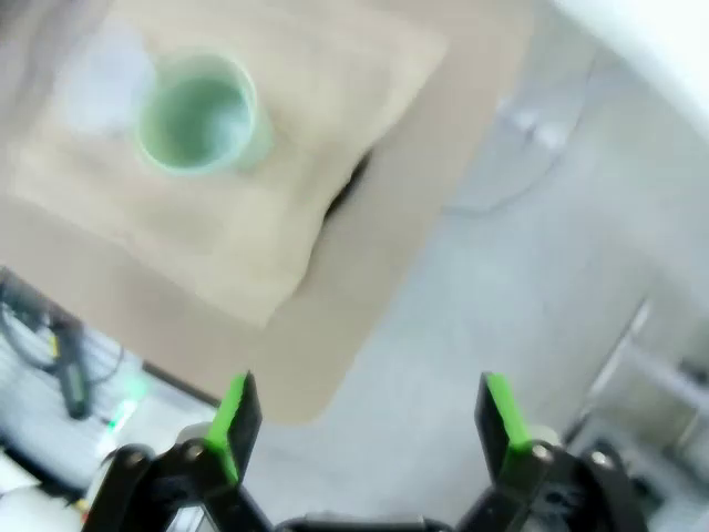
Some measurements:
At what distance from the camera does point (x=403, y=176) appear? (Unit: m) 0.412 metres.
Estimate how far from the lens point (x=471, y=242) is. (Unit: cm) 137.7 centimetres.
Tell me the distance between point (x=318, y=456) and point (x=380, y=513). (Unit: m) 0.456 metres.
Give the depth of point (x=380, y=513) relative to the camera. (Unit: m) 1.610 metres.
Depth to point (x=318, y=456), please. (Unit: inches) 59.2 inches.
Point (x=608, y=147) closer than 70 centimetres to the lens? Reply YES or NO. NO.
